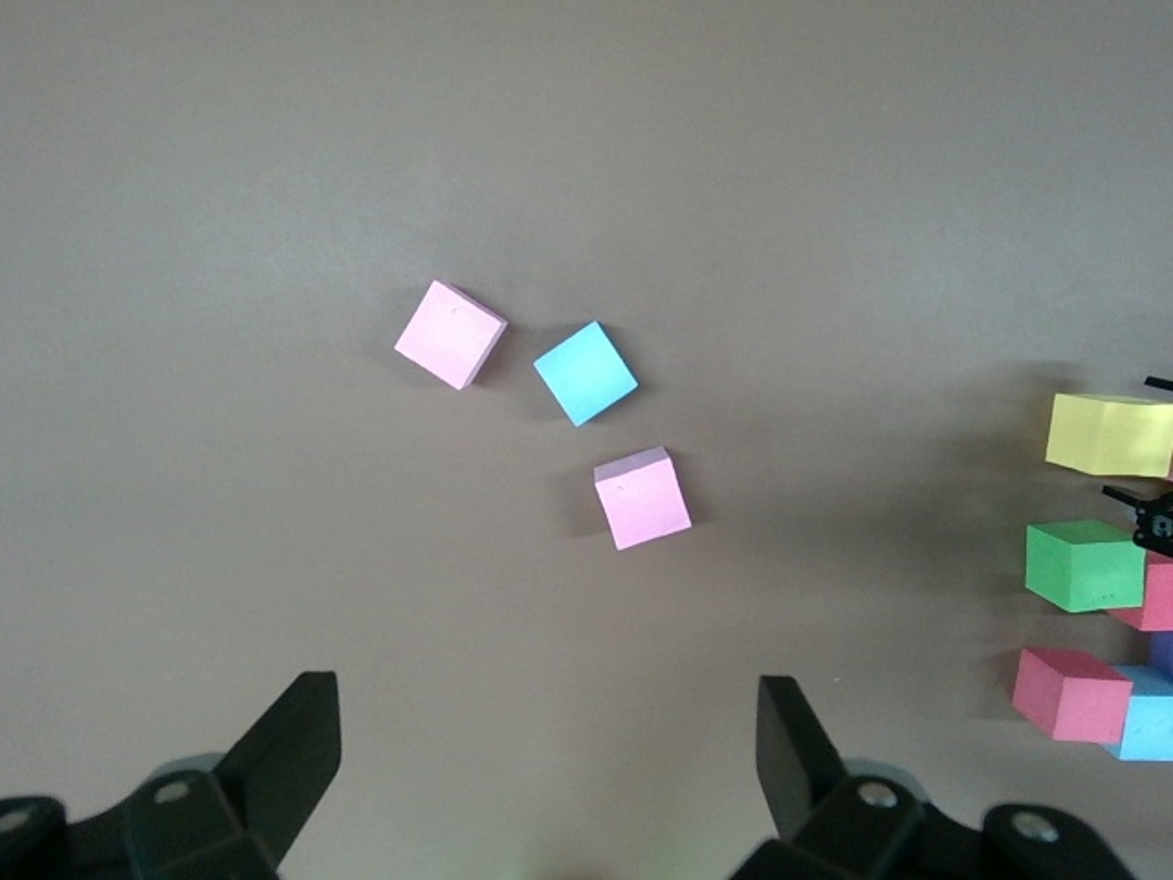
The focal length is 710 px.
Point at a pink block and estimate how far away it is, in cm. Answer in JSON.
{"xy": [1073, 695], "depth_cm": 60.6}
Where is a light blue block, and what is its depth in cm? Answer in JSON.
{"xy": [1146, 741], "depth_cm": 61.5}
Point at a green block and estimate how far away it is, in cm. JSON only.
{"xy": [1085, 563], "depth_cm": 58.0}
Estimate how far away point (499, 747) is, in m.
0.672
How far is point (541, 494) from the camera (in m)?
0.630
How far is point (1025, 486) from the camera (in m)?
0.634
